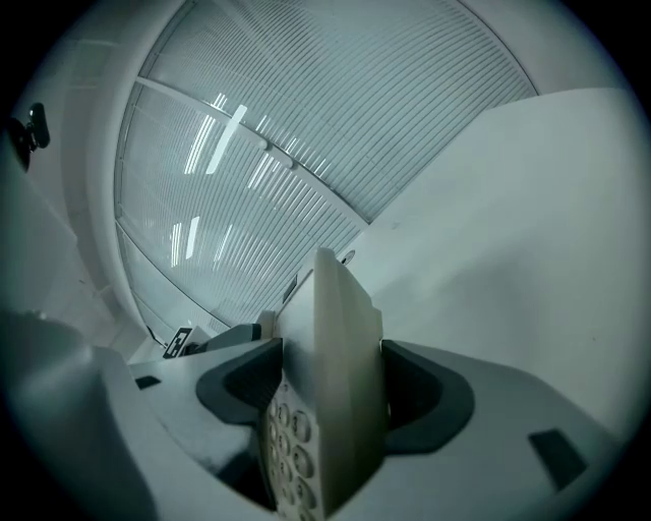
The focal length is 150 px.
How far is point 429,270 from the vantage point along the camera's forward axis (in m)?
0.190

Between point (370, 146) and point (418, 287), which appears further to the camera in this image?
point (370, 146)

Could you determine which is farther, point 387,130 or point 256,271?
point 256,271

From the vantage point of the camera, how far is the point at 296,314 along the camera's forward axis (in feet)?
0.320

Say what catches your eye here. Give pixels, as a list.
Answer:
- keypad (289, 440)

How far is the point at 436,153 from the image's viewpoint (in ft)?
1.249

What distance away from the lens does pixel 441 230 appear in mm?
213

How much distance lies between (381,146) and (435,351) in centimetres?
54.0

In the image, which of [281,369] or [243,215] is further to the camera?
[243,215]

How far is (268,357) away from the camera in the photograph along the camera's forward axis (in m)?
0.081

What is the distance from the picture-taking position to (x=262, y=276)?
2.281 feet

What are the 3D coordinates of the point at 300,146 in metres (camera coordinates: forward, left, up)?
(0.426, 0.085, 0.370)

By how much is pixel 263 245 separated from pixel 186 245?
0.496 meters

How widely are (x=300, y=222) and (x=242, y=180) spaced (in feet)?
0.897

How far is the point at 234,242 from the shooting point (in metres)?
0.623

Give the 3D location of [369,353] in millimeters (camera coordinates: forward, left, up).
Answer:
(85, -27, -58)

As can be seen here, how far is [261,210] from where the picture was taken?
0.545 metres

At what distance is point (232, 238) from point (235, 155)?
13.50 inches
